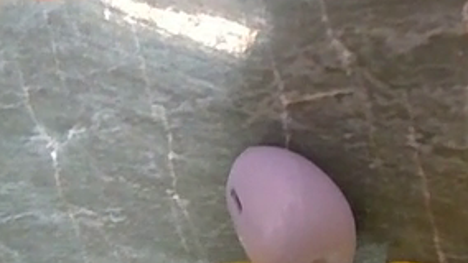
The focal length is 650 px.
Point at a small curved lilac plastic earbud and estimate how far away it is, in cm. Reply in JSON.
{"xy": [292, 217], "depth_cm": 7.9}
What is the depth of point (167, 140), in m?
0.09
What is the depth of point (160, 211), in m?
0.10
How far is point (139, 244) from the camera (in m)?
0.10
